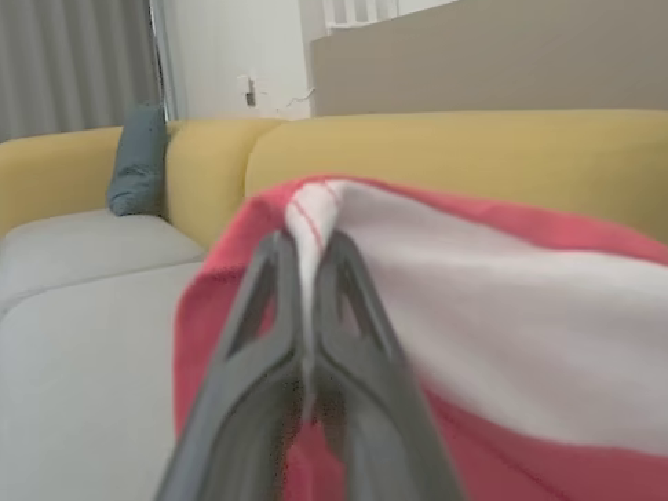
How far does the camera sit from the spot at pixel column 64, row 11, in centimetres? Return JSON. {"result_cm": 344.8}
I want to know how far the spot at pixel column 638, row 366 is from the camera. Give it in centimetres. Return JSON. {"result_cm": 11.3}
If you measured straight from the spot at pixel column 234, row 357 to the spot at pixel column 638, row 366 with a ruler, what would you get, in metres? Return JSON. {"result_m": 0.070}
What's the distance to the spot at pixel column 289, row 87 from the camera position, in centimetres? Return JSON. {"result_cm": 211.4}
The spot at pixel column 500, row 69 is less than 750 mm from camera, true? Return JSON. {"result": false}
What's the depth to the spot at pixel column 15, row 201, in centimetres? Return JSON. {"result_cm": 266.7}
